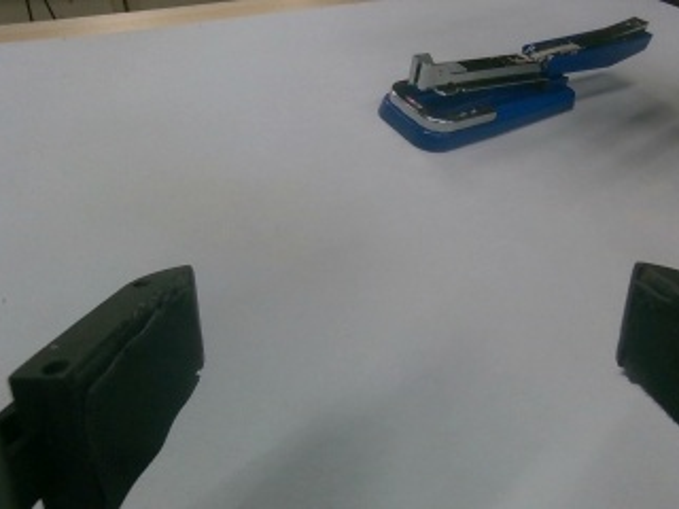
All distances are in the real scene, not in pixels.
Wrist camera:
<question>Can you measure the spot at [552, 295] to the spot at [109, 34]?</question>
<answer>About 13.0 inches apart.</answer>
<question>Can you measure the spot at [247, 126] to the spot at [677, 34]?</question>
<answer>About 17.3 inches apart.</answer>
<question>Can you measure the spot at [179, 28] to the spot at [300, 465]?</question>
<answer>About 12.8 inches apart.</answer>
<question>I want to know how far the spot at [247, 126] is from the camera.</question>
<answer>I'd say 10.2 inches.</answer>
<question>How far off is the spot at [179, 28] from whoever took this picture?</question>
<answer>It's roughly 13.5 inches from the lens.</answer>
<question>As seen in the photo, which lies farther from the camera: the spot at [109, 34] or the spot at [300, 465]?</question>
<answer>The farther one is the spot at [109, 34].</answer>
